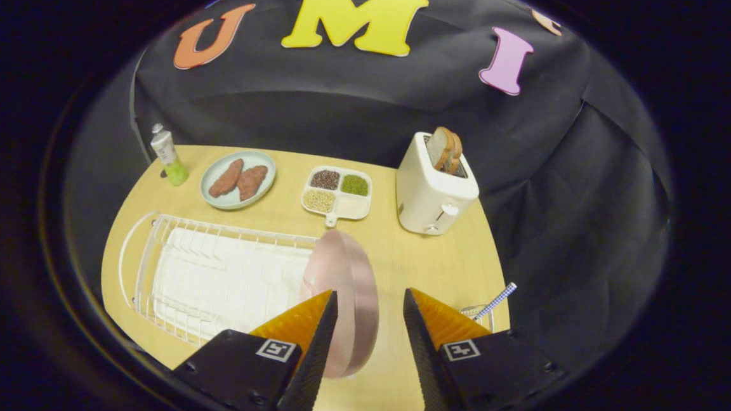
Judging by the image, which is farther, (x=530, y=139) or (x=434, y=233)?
(x=530, y=139)

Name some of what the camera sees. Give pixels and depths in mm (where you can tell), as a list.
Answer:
- white wire dish rack (214, 272)
- wooden table (430, 266): 416 mm
- pink plate (345, 285)
- small green bottle (169, 155)

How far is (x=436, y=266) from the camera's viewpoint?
41.8 centimetres

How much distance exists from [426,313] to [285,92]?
0.642 metres

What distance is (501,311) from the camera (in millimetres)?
353

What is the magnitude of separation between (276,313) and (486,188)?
0.912 m

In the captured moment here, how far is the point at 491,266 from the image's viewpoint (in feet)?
1.420

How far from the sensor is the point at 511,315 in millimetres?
627

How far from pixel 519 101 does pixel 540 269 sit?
2.485 ft

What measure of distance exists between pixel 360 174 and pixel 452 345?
0.540 m

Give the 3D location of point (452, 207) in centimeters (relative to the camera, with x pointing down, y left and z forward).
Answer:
(0.4, -16.9, 37.3)

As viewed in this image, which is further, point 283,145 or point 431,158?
point 283,145

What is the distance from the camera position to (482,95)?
46.6 cm

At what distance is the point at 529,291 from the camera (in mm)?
587

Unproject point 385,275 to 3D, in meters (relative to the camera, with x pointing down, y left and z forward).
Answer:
(0.161, -0.039, 0.388)

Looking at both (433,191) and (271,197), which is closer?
(433,191)

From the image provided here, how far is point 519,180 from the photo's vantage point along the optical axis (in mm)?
730

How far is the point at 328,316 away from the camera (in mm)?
104
